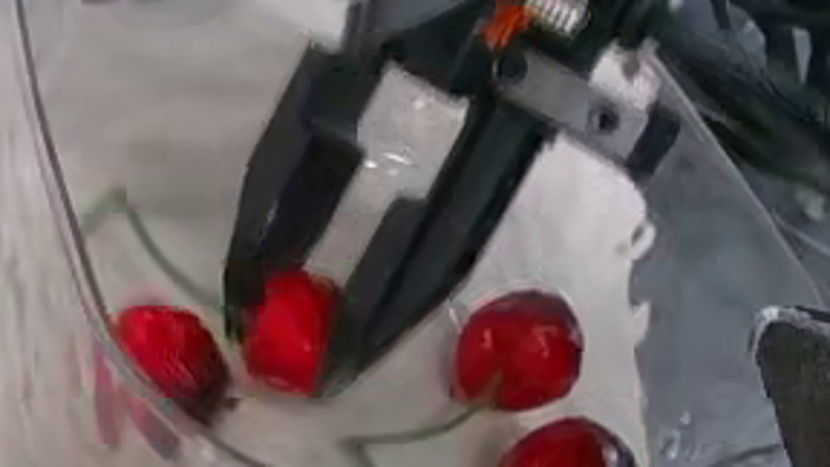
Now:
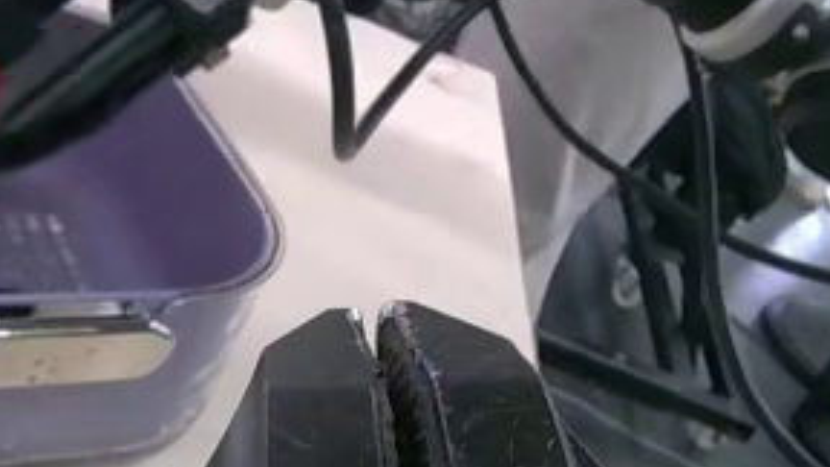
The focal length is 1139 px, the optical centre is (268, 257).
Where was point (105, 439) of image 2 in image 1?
out of view
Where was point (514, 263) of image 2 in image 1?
out of view
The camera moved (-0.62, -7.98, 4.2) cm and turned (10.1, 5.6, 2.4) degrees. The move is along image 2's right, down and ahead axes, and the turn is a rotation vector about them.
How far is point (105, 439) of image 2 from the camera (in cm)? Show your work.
In image 1: out of view, so can't triangulate
Depth by eye ≈ 30.7 cm
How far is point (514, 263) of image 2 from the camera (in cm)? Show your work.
In image 1: out of view, so can't triangulate
Depth by eye ≈ 49.8 cm
